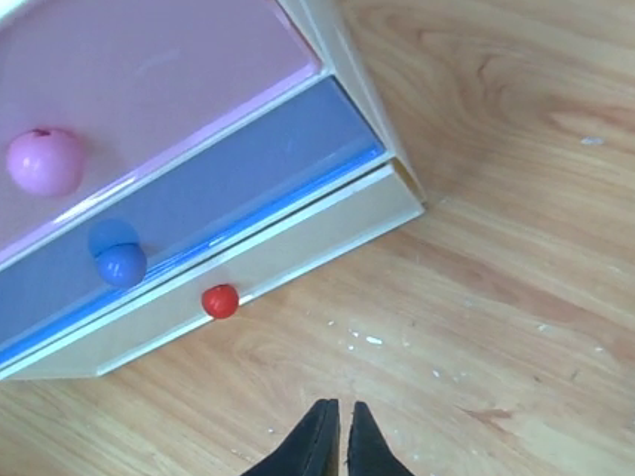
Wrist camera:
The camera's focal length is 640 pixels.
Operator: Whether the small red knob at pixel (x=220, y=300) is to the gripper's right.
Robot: no
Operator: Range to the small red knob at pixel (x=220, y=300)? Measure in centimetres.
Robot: 32.2 cm
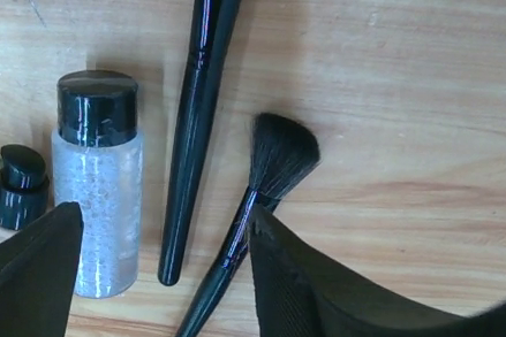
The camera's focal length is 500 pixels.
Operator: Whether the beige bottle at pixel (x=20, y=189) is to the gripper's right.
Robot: no
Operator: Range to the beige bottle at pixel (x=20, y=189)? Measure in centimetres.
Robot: 20.1 cm
